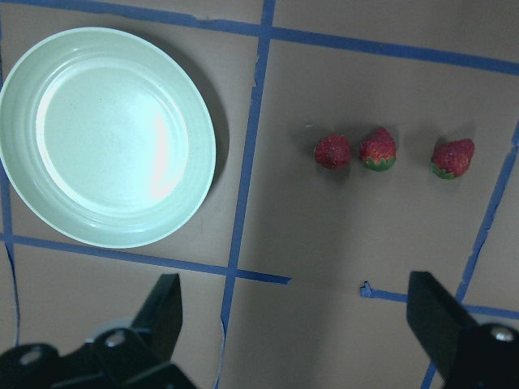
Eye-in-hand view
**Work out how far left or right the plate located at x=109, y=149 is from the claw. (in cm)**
16cm left

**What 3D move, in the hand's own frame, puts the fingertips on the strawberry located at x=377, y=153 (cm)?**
8cm right, 4cm up and 18cm forward

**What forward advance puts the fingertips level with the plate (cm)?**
20cm

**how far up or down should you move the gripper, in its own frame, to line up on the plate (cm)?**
4cm up

